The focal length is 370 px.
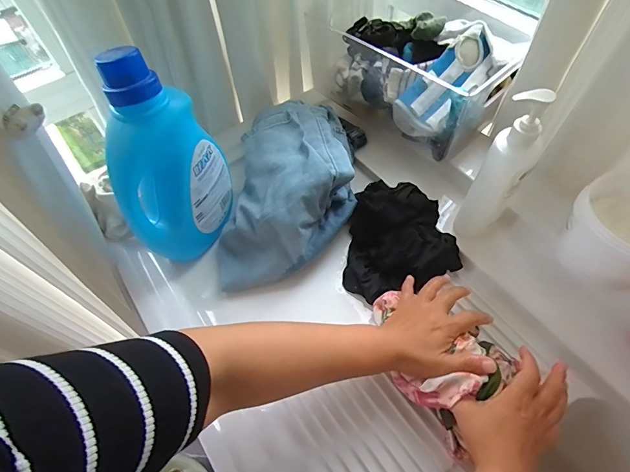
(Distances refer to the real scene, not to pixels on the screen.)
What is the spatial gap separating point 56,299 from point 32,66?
1.760 ft

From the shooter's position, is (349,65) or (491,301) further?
(349,65)

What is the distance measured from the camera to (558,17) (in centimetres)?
44.6

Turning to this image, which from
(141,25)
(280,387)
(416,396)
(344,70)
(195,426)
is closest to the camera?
(195,426)

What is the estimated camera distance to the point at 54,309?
60.5 centimetres

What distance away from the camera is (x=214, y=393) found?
0.329 m

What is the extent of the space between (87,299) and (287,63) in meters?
0.562

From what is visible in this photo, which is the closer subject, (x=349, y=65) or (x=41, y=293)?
(x=41, y=293)

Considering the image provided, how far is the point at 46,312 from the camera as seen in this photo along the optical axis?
599 mm

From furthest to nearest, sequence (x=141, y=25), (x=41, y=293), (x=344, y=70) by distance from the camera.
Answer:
(x=344, y=70)
(x=41, y=293)
(x=141, y=25)

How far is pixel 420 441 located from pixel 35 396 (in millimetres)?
395

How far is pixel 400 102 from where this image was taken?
61.0 cm

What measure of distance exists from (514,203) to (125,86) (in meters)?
0.566

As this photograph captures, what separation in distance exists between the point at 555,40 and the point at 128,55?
0.510 m

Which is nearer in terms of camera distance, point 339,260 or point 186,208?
point 186,208

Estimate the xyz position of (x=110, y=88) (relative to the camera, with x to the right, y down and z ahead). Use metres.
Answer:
(-0.228, -0.165, 0.417)

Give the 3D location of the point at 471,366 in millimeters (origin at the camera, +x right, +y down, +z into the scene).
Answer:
(173, 145, 414)

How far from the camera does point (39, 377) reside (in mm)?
246

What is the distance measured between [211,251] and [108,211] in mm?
185

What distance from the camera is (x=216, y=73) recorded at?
69.5cm

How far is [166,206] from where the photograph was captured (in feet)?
1.693

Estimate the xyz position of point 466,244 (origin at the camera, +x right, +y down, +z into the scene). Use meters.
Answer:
(0.233, 0.012, 0.576)

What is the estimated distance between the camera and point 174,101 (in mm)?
445
